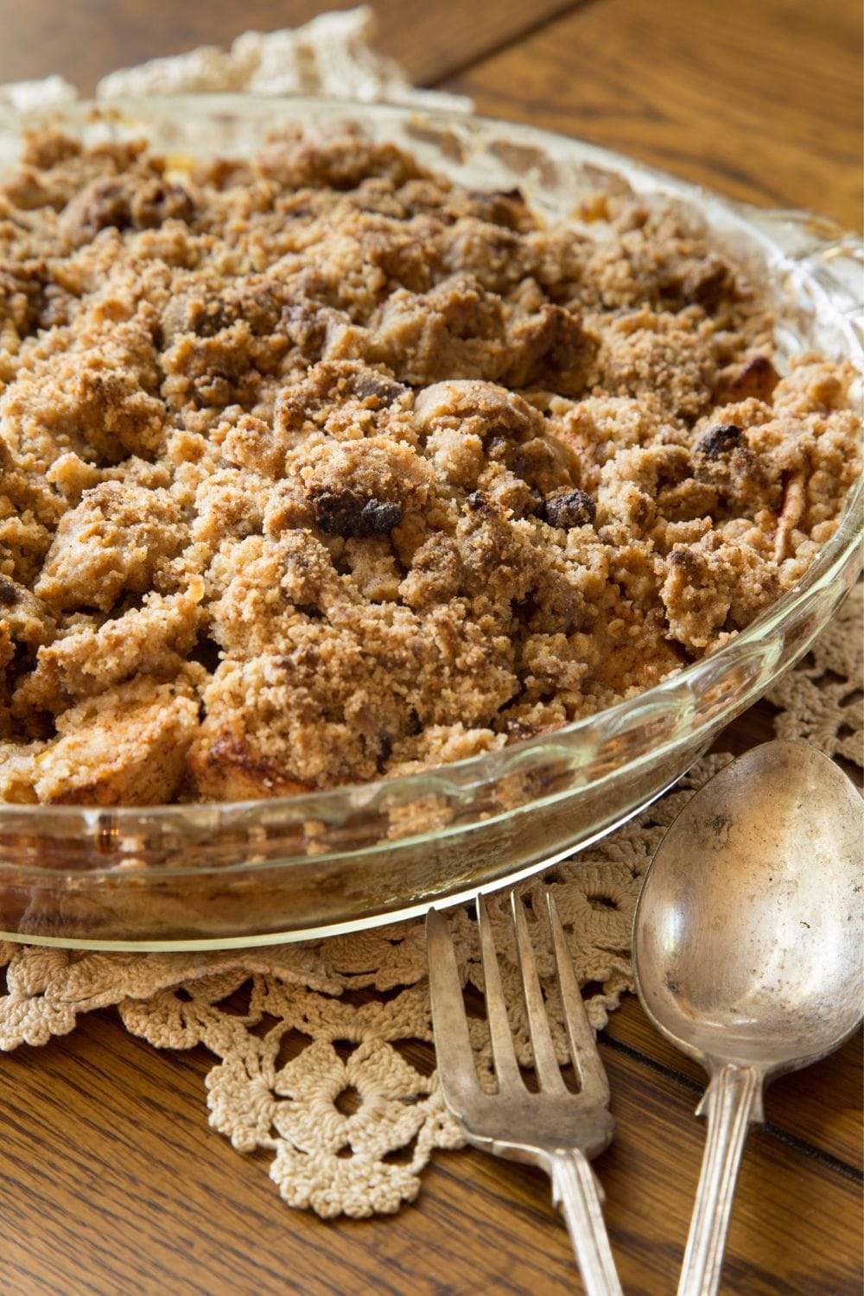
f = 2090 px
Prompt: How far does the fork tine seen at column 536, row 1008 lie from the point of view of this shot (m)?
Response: 0.354

